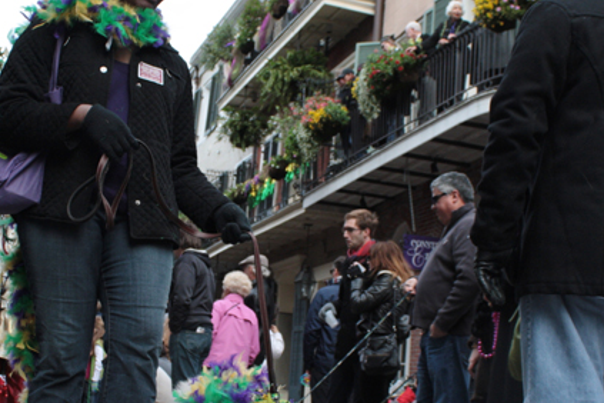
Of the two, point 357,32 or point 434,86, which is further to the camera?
point 357,32

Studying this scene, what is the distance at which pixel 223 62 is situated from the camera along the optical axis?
93.2 ft

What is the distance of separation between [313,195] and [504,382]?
13.1 metres

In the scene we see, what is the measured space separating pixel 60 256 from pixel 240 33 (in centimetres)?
2223

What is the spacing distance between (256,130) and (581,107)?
66.7 ft

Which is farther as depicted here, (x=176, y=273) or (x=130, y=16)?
(x=176, y=273)

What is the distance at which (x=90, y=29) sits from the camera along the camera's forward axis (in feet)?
10.9

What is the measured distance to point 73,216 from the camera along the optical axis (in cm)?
302

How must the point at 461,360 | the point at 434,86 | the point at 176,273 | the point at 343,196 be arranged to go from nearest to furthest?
1. the point at 461,360
2. the point at 176,273
3. the point at 434,86
4. the point at 343,196

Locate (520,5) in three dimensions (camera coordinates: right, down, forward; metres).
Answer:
(2.82, -2.53, 11.38)

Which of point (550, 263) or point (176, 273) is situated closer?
point (550, 263)

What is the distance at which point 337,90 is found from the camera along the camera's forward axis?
16.8 meters

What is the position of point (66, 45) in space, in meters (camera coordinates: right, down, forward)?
(-0.93, -0.62, 3.31)

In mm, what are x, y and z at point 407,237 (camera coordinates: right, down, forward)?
(1385, 487, 11261)

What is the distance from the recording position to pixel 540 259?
9.35 feet

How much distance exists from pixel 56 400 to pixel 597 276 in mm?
1896

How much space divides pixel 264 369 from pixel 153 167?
3.21 ft

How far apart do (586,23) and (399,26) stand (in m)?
15.1

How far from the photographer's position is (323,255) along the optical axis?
1981 centimetres

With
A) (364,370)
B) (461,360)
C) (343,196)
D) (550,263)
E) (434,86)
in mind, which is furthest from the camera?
(343,196)

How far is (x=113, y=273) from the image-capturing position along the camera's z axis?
3107 mm

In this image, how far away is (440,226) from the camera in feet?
48.2

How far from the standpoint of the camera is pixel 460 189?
6.15m
